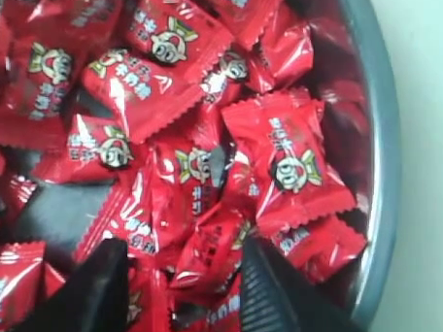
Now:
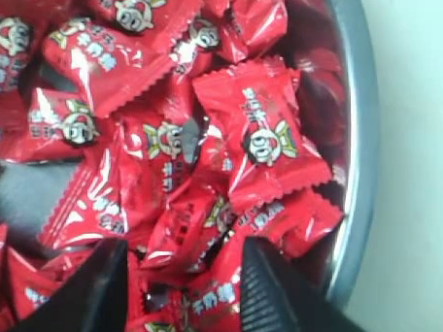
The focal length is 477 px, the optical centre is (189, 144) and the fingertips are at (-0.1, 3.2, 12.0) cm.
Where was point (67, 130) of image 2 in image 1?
[104, 154]
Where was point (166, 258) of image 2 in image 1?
[194, 279]
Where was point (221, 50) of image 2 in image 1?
[249, 82]
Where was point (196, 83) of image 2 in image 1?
[225, 111]
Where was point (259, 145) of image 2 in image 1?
[286, 172]
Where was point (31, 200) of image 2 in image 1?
[68, 219]
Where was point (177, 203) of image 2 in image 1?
[206, 225]
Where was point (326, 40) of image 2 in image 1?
[350, 72]
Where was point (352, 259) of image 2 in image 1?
[375, 284]
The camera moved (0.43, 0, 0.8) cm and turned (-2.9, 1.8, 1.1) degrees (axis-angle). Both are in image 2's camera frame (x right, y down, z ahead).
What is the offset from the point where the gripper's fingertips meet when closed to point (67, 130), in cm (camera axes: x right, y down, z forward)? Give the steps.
Match in image 1: (104, 154)
Lens distortion: small
Corrected for the turn = (104, 154) rotated by (2.9, -1.8, -1.1) degrees = (88, 132)
Disparity in x = 88 - 67 = 21 px
Pixels from centre = 88 - 189 = -101 px
Depth = (focal length · move right - pixels from centre · move ahead) / disparity = (477 · 0.43 - (-101) · 0.8) / 21 = (205.11 - (-80.8)) / 21 = 285.91 / 21 = 13.6 cm
Right of the camera = (x - centre x) · depth / focal length = (67 - 189) · 13.6 / 477 = -3.5 cm
Down from the camera = (y - centre y) · depth / focal length = (130 - 144) · 13.6 / 477 = -0.4 cm
From the fingertips = (right, down, depth) - fingertips = (-3.5, -0.4, 13.6) - (-0.1, 3.2, 12.0) = (-3.4, -3.6, 1.6) cm
If I closed now, would that point be between the fingertips? no
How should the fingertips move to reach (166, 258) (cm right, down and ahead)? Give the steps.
Match in image 1: (194, 279)
Lens distortion: small
Corrected for the turn = (194, 279) rotated by (2.9, -1.8, -1.1) degrees = (181, 253)
Disparity in x = 181 - 166 = 15 px
Pixels from centre = 181 - 189 = -8 px
Depth = (focal length · move right - pixels from centre · move ahead) / disparity = (477 · 0.43 - (-8) · 0.8) / 15 = (205.11 - (-6.4)) / 15 = 211.51 / 15 = 14.1 cm
Right of the camera = (x - centre x) · depth / focal length = (166 - 189) · 14.1 / 477 = -0.7 cm
Down from the camera = (y - centre y) · depth / focal length = (258 - 144) · 14.1 / 477 = 3.4 cm
From the fingertips = (right, down, depth) - fingertips = (-0.7, 3.4, 14.1) - (-0.1, 3.2, 12.0) = (-0.6, 0.2, 2.1) cm
If I closed now, would that point be between the fingertips? no
